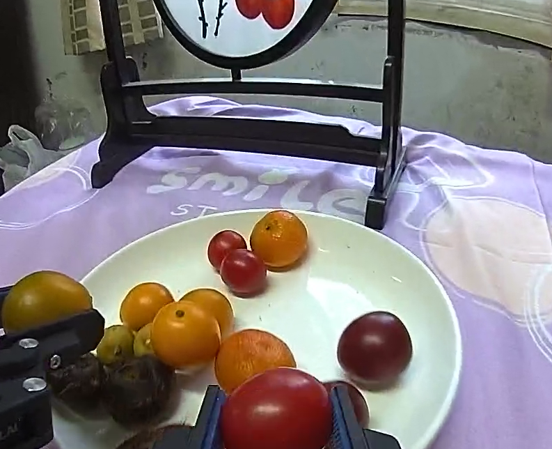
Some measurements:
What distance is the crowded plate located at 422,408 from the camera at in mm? About 195 millimetres
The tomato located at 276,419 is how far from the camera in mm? About 99 millimetres
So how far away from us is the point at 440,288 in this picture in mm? About 254 millimetres
